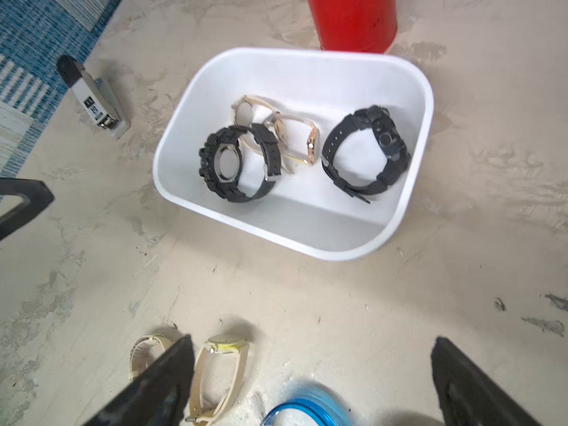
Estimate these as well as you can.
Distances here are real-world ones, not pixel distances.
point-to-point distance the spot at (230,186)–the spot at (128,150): 214 millimeters
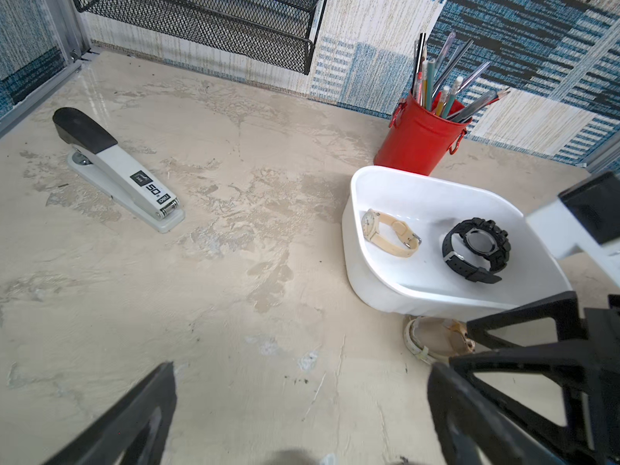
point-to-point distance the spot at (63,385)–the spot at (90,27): 546 millimeters
